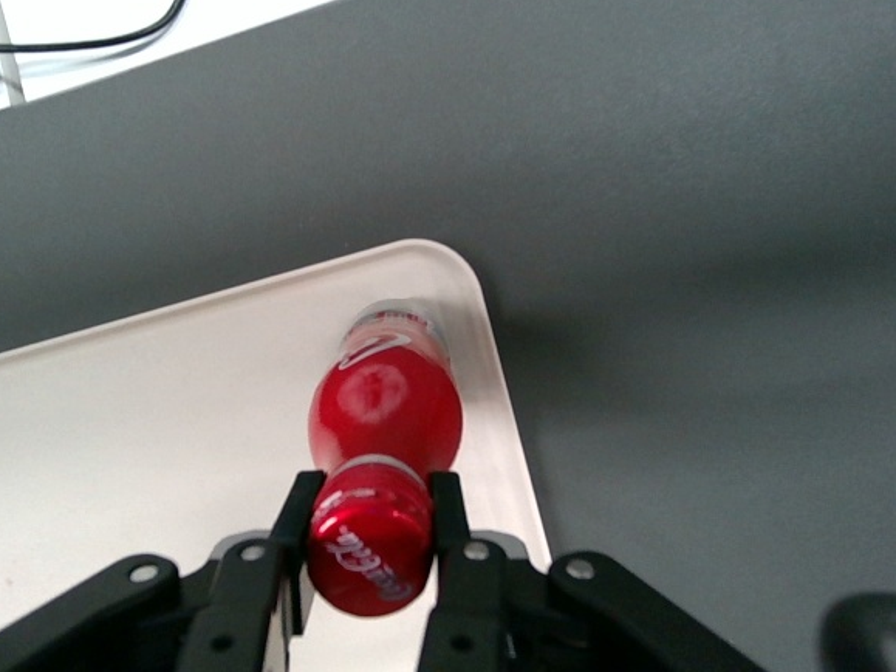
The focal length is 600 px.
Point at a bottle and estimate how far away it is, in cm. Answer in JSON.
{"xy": [386, 417], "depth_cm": 16.6}
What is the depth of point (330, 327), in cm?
30.7
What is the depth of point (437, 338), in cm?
26.2
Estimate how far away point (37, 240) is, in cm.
33.0
